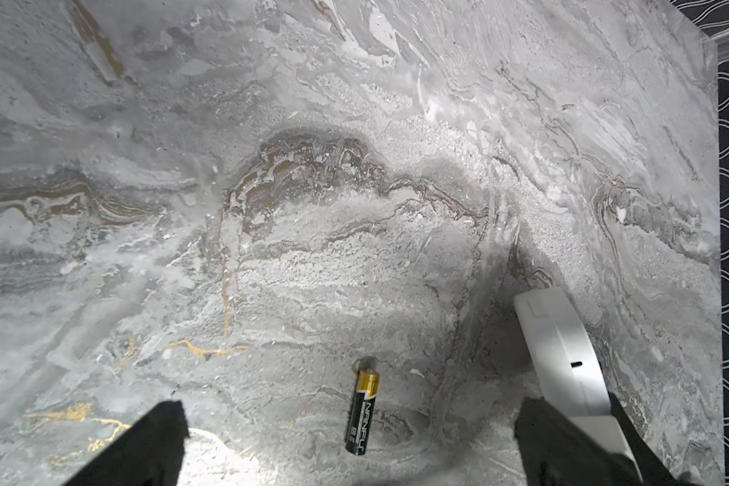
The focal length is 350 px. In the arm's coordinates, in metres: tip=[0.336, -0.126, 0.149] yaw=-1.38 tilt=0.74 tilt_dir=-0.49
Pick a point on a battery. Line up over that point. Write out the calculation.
Battery: at (363, 405)
Going straight down, the gripper lands at: (242, 330)
Offset right in the picture ≈ 0.077 m
Offset up in the picture ≈ -0.053 m
Picture right, in the arm's axes = (cos(yaw), sin(yaw)) = (cos(-1.38), sin(-1.38)) = (0.190, -0.982)
Picture up, in the arm's axes = (-sin(yaw), cos(yaw)) = (0.982, 0.190)
Move = offset right · picture right + offset up · picture up = 0.077 · (0.190, -0.982) + (-0.053) · (0.982, 0.190) = (-0.037, -0.086) m
New position = tip + move = (0.336, -0.126) + (-0.037, -0.086) = (0.299, -0.212) m
Distance to move = √((-0.037)² + (-0.086)²) = 0.094 m
Already lined up (within 0.02 m)? 0.094 ≥ 0.02, so no
